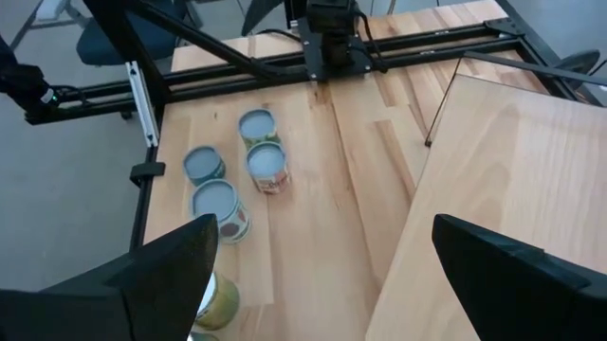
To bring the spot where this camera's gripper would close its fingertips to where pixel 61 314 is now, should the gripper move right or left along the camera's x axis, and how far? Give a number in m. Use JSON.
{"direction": "left", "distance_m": 0.047}

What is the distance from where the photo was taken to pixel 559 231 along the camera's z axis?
0.281 metres

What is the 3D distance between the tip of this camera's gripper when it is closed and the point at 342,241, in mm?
346

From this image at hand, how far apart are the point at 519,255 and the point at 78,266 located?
1654mm

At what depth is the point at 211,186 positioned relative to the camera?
0.422m

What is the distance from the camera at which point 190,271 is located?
3.36 inches

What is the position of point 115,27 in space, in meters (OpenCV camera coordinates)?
(-0.298, -0.232, 0.489)

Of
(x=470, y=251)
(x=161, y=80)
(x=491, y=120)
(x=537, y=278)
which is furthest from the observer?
(x=161, y=80)

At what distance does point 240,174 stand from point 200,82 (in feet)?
0.836

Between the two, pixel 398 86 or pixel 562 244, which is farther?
pixel 398 86

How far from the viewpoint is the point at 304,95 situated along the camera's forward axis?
606mm

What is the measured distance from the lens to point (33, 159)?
5.545 ft

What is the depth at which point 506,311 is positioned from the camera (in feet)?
0.245

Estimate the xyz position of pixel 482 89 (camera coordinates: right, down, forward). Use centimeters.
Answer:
(22.4, -10.4, 38.1)

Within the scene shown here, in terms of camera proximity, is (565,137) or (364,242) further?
(364,242)

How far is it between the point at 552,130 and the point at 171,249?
0.415 m

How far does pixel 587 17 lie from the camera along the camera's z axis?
1.937m

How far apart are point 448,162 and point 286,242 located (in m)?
0.243

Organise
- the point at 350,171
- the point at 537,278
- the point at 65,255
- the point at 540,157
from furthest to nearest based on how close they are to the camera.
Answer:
the point at 65,255, the point at 350,171, the point at 540,157, the point at 537,278

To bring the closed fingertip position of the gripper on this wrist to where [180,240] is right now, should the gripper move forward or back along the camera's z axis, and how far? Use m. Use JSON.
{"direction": "back", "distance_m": 0.026}

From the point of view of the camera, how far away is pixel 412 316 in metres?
0.253

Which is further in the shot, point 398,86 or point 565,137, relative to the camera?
point 398,86

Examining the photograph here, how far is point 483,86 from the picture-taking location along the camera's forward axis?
1.259 feet

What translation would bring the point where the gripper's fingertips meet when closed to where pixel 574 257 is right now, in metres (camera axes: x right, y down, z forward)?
(0.229, 0.056, 0.159)

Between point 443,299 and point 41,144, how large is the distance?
2.209 metres

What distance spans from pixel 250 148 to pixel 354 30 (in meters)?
0.285

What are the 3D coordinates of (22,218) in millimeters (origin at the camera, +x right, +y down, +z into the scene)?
(-1358, 221, 1487)
